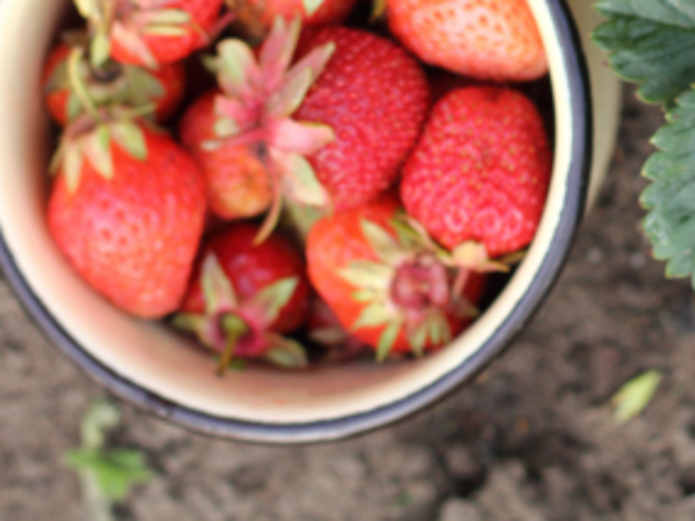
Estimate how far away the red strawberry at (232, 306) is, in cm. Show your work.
Edges: (228, 226), (227, 370)
True span ~ 2.6 cm
Span in the image = sqrt((228 - 227)**2 + (370 - 226)**2) = 144 px
Focal length ~ 2660 px
Depth = focal length * true span / span in the image = 2660 * 2.6 / 144 = 48.0 cm
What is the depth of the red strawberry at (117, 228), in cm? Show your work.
Edges: (126, 115), (126, 312)
True span ~ 3.4 cm
Span in the image = 312 - 115 = 197 px
Depth = focal length * true span / span in the image = 2660 * 3.4 / 197 = 45.9 cm
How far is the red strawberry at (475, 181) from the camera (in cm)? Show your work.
Edges: (487, 83), (487, 257)
True span ~ 3.0 cm
Span in the image = 257 - 83 = 174 px
Depth = focal length * true span / span in the image = 2660 * 3.0 / 174 = 45.9 cm
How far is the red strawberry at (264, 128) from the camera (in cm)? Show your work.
Edges: (269, 29), (268, 234)
True span ~ 3.6 cm
Span in the image = sqrt((269 - 268)**2 + (234 - 29)**2) = 205 px
Depth = focal length * true span / span in the image = 2660 * 3.6 / 205 = 46.7 cm
